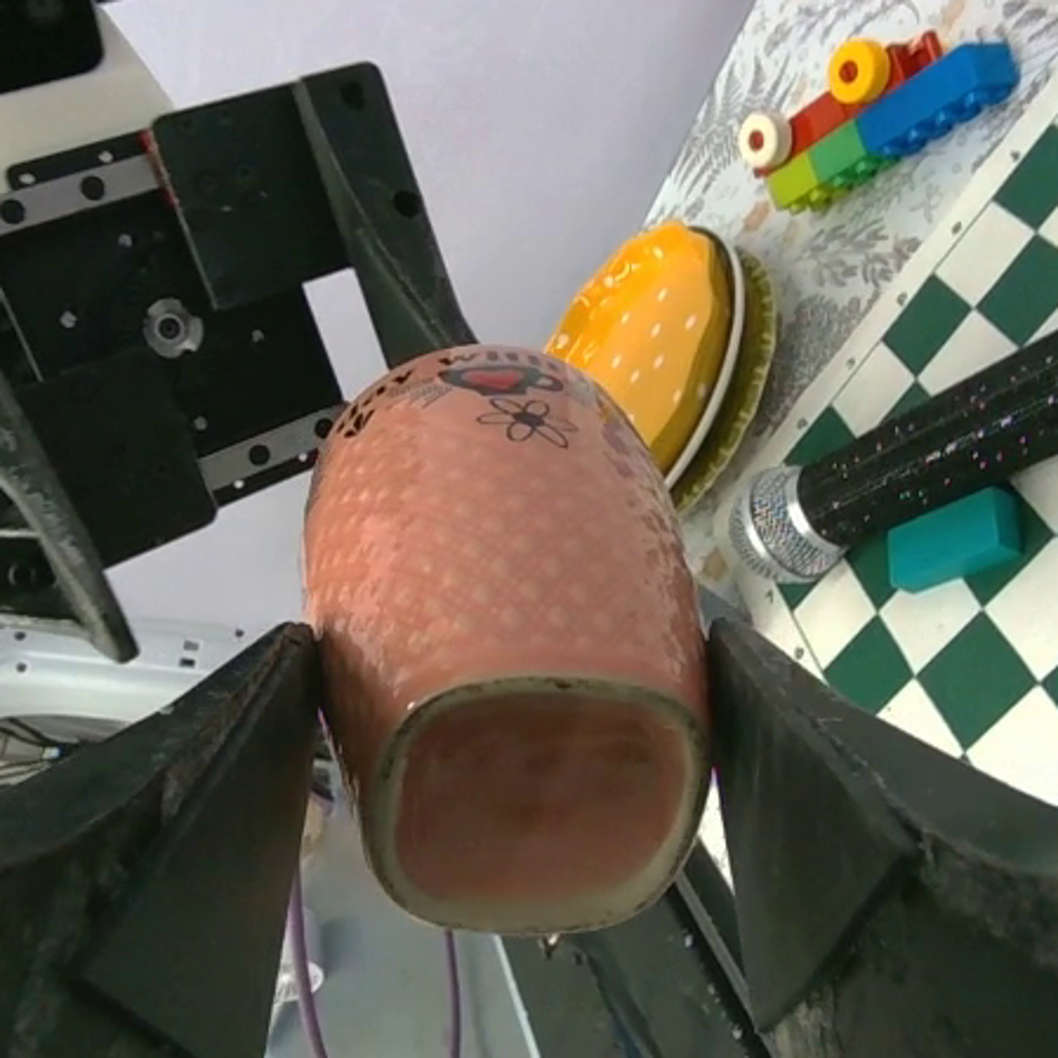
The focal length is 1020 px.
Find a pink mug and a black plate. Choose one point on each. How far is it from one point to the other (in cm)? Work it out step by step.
Pink mug: pixel (498, 618), depth ~ 12.3 cm
Black plate: pixel (194, 291), depth ~ 27.5 cm
Gap in the image plane ~ 11.2 cm
Depth gap = 27.5 - 12.3 = 15.2 cm
Straight-line distance = sqrt(gap in the image plane**2 + depth gap**2) = sqrt(11.2**2 + 15.2**2) = 18.9 cm
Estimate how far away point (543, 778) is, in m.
0.13
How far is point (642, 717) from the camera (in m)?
0.13
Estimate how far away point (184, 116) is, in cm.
25.3
